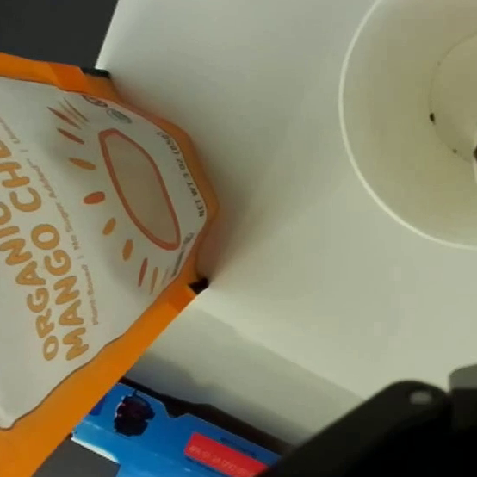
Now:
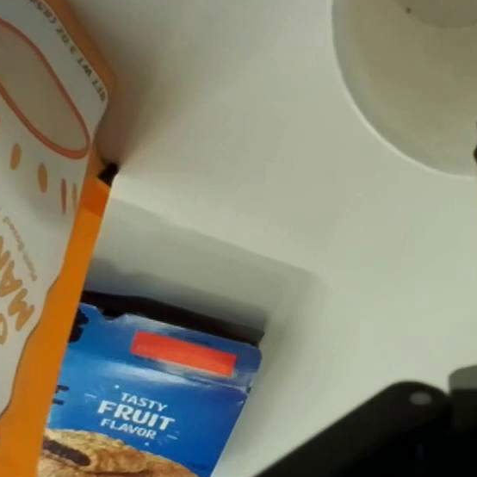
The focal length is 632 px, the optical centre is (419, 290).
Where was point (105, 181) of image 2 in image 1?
[194, 290]
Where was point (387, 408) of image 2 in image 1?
on the gripper
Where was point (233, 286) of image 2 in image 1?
[290, 405]
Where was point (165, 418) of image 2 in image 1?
out of view
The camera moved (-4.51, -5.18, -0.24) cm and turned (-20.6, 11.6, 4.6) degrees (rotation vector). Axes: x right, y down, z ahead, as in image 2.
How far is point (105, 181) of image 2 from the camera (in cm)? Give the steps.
Match in image 1: (194, 290)
Lens distortion: small
With the camera's turn undone = (194, 290) rotated by (20.6, -11.6, -4.6) degrees = (4, 67)
Parallax in y = 67 − 181 = -114 px
Pixels from centre = 67 − 290 = -223 px
Depth = (focal length × move down − pixels from centre × move ahead) ÷ parallax = (632 × (-5.18) − (-223) × (-0.24)) ÷ (-114) = (-3273.76 − 53.52) ÷ (-114) = -3327.28 ÷ (-114) = 29.2 cm
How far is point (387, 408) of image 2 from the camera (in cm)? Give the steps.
Match in image 1: it moves with the camera, so can't triangulate
Estimated depth ≈ 11.7 cm
